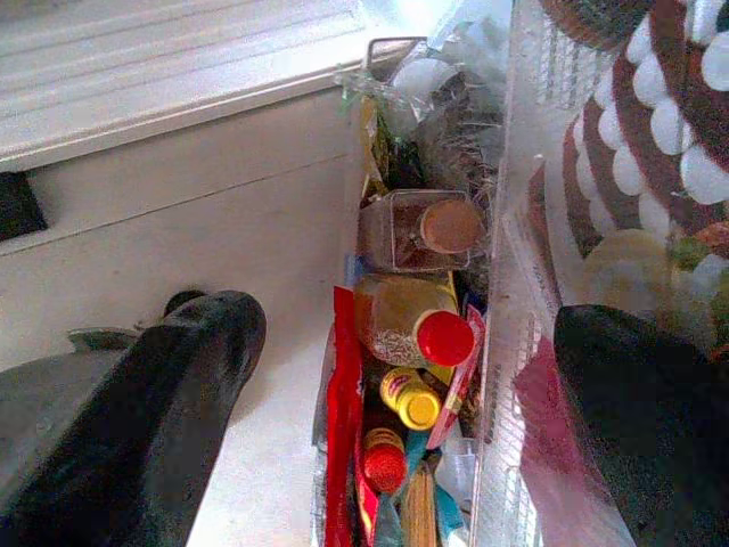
- Is the spot at pixel (317, 103) further away from the camera than the spot at pixel (179, 324)?
(1) No
(2) Yes
- 2
- depth from camera for the spot at pixel (244, 70)
(1) 15.7 centimeters
(2) 29.0 centimeters
(3) 53.4 centimeters
- 3
- Estimate how far from the lens the spot at pixel (296, 480) is.
(1) 37.6 centimeters
(2) 119.1 centimeters
(3) 66.9 centimeters
(4) 212.0 centimeters
- 3
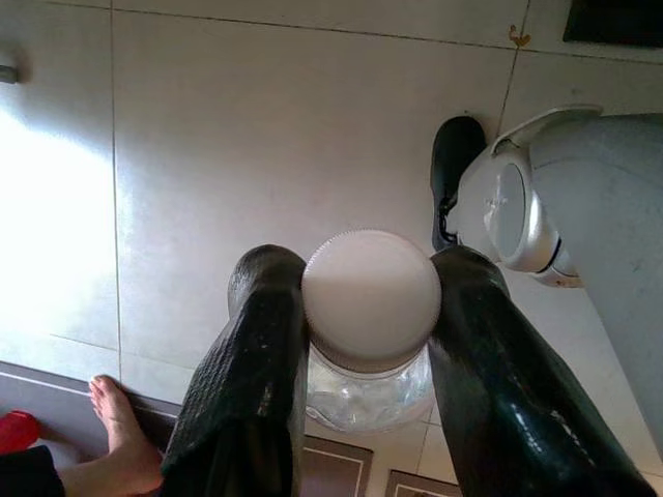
- Is the spot at pixel (322, 383) further away from the camera than the spot at pixel (500, 17)?
(1) Yes
(2) No
- 2
- depth from camera for the spot at pixel (503, 205)
(1) 47.5 centimeters
(2) 86.8 centimeters
(3) 26.0 centimeters
- 3
- Estimate how far from the lens the spot at pixel (46, 428) is.
(1) 151.4 centimeters
(2) 89.1 centimeters
- 2
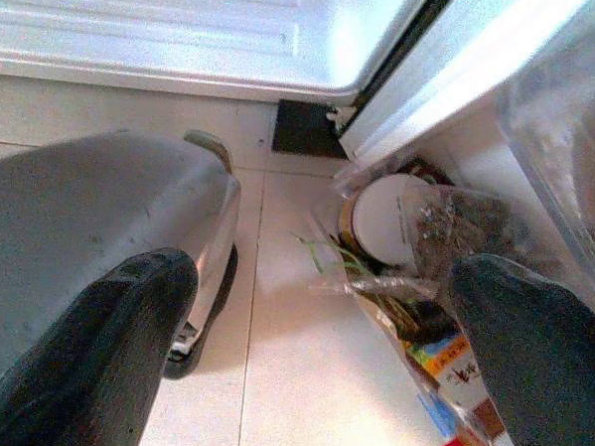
- Is the spot at pixel (314, 48) further away from the camera than the spot at pixel (442, 39)?
(1) Yes
(2) No
- 1
- depth from camera for the spot at pixel (300, 358)
(1) 12.6 centimeters
(2) 55.4 centimeters
(3) 26.4 centimeters
- 2
- Estimate how far from the lens the spot at pixel (449, 23) is.
(1) 22.9 centimeters
(2) 45.8 centimeters
- 1
